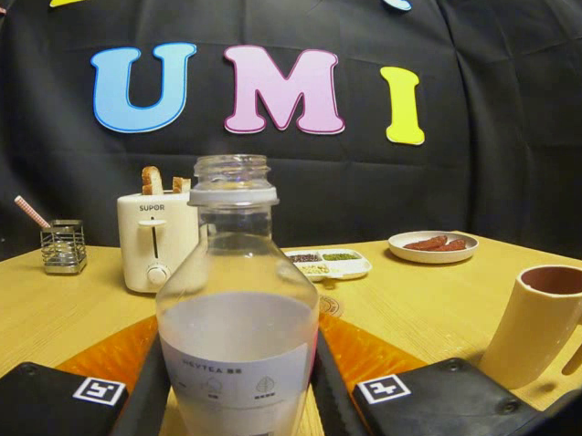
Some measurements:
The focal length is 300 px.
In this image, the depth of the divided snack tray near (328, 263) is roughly 0.542 metres.
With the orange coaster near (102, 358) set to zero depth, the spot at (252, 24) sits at 0.636 metres.
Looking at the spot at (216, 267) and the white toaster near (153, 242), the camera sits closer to the spot at (216, 267).
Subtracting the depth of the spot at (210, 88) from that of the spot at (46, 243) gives -0.311 metres.
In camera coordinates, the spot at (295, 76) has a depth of 0.774 metres.
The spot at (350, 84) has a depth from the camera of 0.837 metres.
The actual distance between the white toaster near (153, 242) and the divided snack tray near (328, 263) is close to 0.308 metres.
